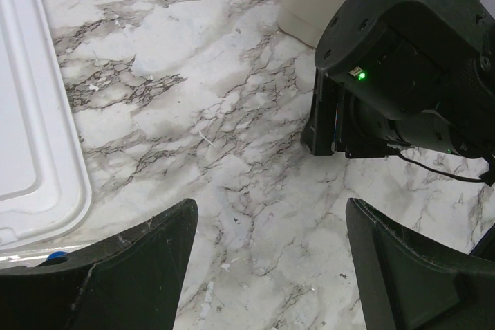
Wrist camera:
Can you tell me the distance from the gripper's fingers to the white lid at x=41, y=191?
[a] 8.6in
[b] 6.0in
a
